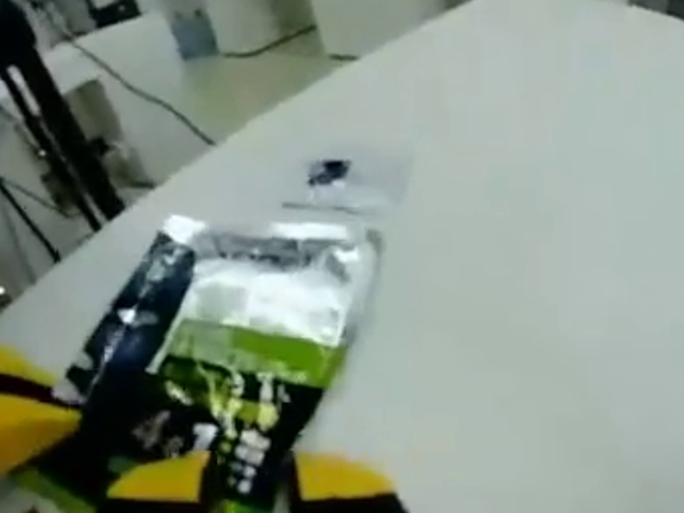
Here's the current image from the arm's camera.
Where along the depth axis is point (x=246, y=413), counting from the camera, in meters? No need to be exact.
0.14 m from the camera.

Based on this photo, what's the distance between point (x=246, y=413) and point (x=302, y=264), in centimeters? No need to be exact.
It's about 7 cm.

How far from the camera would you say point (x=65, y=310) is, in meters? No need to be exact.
The camera is 0.19 m from point (x=65, y=310).

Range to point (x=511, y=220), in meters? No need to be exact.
Roughly 0.19 m.

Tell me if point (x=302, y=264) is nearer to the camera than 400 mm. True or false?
True.

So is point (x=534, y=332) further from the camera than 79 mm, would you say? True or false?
True.

